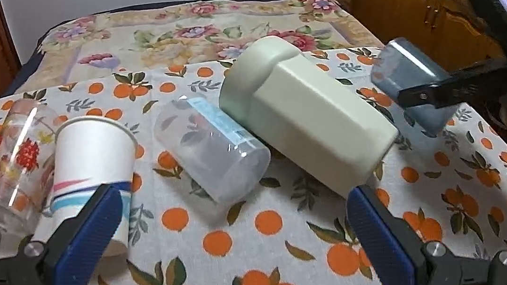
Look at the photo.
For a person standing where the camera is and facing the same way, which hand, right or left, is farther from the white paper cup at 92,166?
right

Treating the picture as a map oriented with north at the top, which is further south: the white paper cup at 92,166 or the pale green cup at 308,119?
the white paper cup

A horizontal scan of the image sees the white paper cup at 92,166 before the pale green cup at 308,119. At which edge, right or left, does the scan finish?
right

